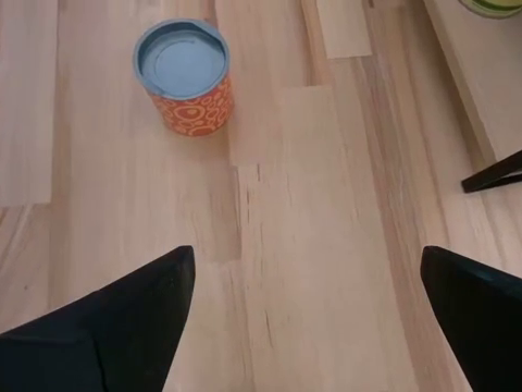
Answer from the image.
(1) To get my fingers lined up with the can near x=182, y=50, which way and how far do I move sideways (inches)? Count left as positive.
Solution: 3.2
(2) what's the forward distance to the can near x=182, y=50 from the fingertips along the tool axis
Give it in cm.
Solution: 17.5
